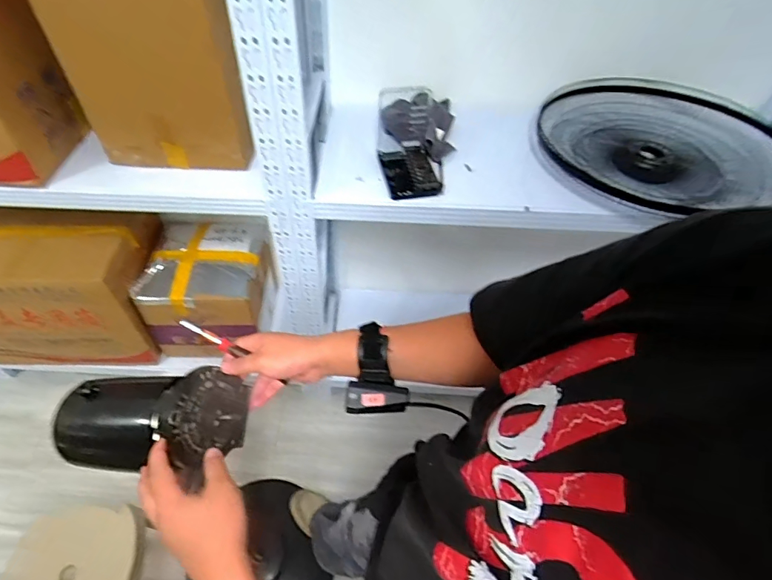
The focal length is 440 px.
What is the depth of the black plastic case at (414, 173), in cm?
97.7
